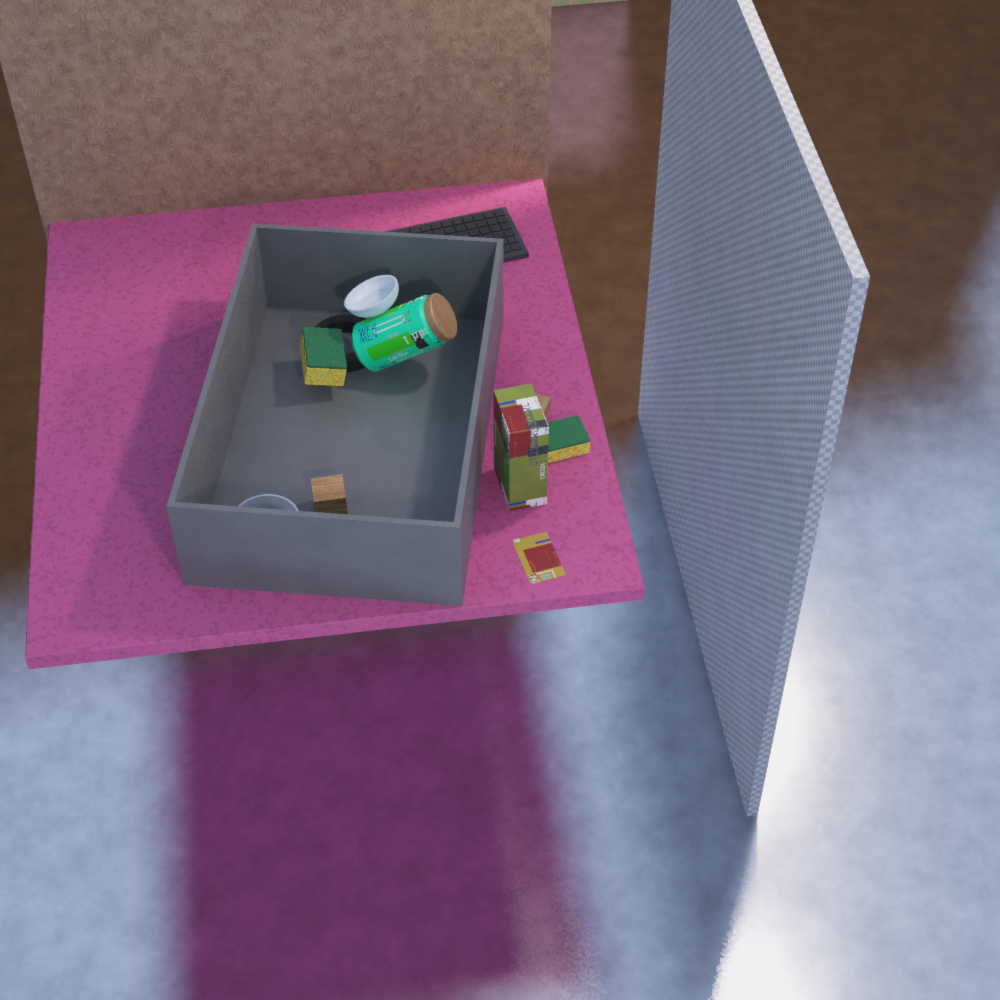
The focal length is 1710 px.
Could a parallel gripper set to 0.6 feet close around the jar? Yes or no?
Yes
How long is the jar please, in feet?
0.5 feet
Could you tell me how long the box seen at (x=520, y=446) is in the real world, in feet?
0.6 feet
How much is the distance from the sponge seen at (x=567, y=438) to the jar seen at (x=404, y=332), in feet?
1.0 feet
